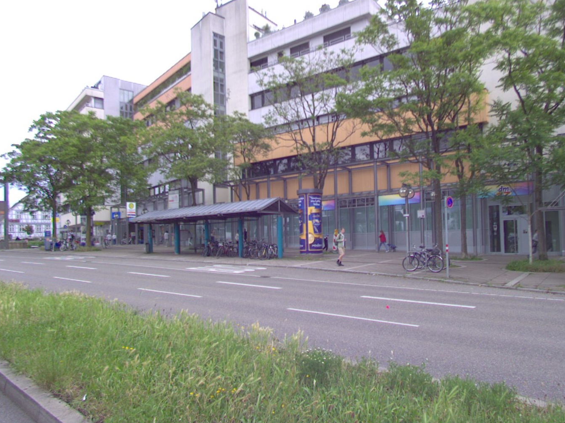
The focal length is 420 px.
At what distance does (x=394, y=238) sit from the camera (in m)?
30.9

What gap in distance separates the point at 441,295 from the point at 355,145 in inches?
927

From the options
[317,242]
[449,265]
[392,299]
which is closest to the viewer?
[392,299]

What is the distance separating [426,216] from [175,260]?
16.6 meters

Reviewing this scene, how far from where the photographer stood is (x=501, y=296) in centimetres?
1123

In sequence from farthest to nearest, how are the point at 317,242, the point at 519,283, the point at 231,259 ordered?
the point at 231,259, the point at 317,242, the point at 519,283

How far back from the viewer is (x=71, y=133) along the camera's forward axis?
3844 centimetres

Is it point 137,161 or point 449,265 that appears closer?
point 449,265

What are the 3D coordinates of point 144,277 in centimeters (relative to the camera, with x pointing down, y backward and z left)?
(258, -1710, 549)

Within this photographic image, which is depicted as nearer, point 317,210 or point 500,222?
point 317,210

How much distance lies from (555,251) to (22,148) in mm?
44773

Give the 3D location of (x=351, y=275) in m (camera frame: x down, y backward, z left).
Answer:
(2.67, -17.63, -2.95)

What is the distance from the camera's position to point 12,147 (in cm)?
4077

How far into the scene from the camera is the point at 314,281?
16.2 meters

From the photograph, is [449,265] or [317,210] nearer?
[449,265]

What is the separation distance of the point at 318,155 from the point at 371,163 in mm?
5246

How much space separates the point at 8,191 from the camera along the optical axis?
48320 millimetres

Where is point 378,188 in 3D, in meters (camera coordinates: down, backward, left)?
(-1.71, -31.90, -7.47)

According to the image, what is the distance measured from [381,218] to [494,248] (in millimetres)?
8265

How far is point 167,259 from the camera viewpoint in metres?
28.8

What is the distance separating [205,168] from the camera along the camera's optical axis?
29.5 meters

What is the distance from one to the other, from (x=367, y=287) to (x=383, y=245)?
16.3 m

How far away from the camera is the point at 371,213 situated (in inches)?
1274
